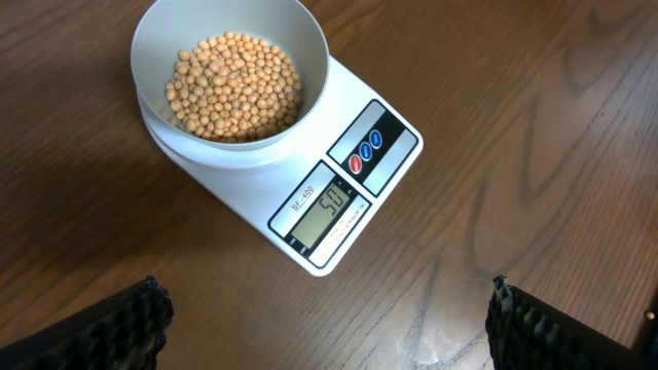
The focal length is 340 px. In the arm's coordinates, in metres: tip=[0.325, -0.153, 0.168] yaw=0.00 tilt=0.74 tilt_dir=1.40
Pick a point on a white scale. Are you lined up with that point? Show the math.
White scale: pixel (309, 198)
Where the gripper would land, going straight down: (295, 287)
Offset right in the image ≈ 0.007 m
Offset up in the image ≈ 0.067 m
Image right, in the arm's axes = (cos(yaw), sin(yaw)) = (cos(0.00), sin(0.00)) = (1.000, 0.000)
Image up, in the arm's axes = (-sin(yaw), cos(yaw)) = (0.000, 1.000)
Move = offset right × image right + offset up × image up = 0.007 × (1.000, 0.000) + 0.067 × (0.000, 1.000) = (0.007, 0.067) m
Target = tip + move = (0.325, -0.153) + (0.007, 0.067) = (0.332, -0.086) m
Length of the move = √(0.007² + 0.067²) = 0.067 m
Lined up (within 0.02 m)? 0.067 ≥ 0.02, so no
